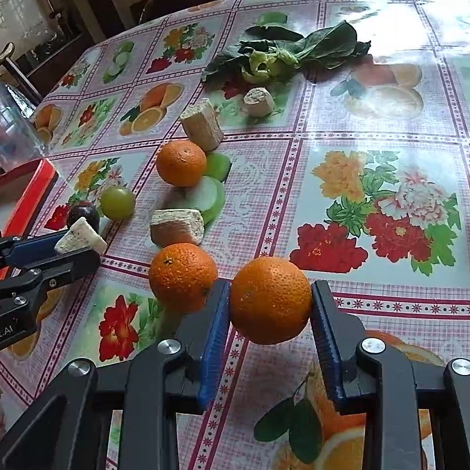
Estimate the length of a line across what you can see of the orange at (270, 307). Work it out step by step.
Physical size ≈ 3.3 cm
Endpoints: (270, 256), (270, 344)
Apparent size = 344 - 256 = 88 px
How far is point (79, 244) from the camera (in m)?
0.17
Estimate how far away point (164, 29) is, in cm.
39.3
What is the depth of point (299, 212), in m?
0.18
